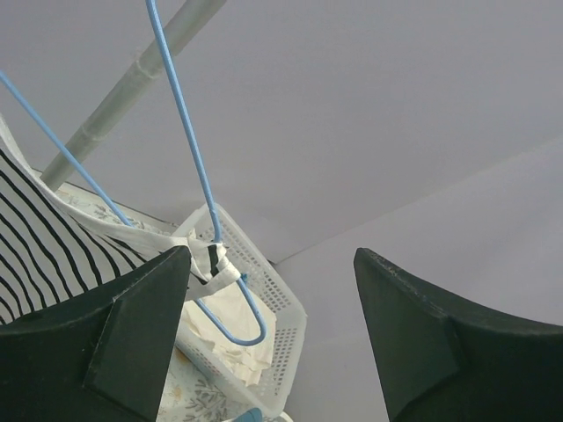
Prompt: Which is the more faraway one, point (349, 343) or point (490, 304)?
Response: Point (349, 343) is the farther one.

Prompt: Not the pixel distance, the real one: how far is point (490, 304) from point (356, 168)?
Response: It comes to 0.344 metres.

Prompt: Quick one: point (356, 168) nearer the lens than point (391, 368)?
Response: no

Prompt: Please report the distance between the lens and point (340, 353).
Response: 0.745 metres, roughly.

Prompt: Say the depth of point (258, 301).
Response: I'd say 0.768 metres.

Prompt: Tell me how far into the scene point (363, 178) sits, measured from the camera.
Response: Around 0.710 metres.

